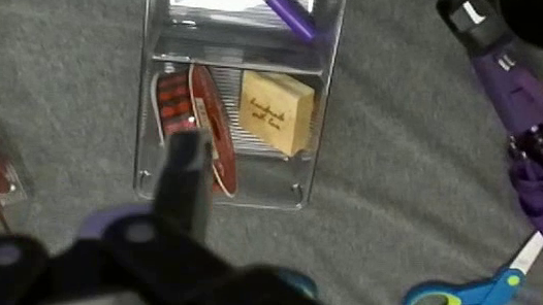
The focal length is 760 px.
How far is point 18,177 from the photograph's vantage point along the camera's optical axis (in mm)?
610

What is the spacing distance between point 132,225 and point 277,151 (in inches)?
19.21

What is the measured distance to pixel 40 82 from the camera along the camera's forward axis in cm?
56.7

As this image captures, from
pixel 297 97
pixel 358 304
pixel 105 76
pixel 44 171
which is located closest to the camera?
pixel 297 97

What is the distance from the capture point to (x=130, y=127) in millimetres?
590

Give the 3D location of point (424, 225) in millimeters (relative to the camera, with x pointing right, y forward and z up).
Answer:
(131, 653, -61)

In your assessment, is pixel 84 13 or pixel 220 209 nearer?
pixel 84 13

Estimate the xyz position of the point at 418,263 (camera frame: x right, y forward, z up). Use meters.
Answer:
(0.129, 0.675, -0.096)

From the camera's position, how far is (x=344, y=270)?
676mm

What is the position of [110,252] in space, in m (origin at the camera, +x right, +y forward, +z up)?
(-0.023, 0.113, -0.014)

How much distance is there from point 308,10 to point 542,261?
323mm

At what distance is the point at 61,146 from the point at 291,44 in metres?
0.201

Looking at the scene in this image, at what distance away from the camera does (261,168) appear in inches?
24.19

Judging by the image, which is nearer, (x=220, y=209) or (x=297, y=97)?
(x=297, y=97)

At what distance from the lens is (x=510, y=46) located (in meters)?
0.554

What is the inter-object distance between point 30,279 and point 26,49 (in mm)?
480

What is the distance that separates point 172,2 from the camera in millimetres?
534

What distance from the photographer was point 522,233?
66.1cm

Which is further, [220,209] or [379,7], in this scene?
[220,209]

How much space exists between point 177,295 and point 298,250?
56.8cm

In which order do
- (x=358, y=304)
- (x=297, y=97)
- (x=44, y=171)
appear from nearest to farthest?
(x=297, y=97) → (x=44, y=171) → (x=358, y=304)

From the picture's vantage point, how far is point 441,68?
572 mm
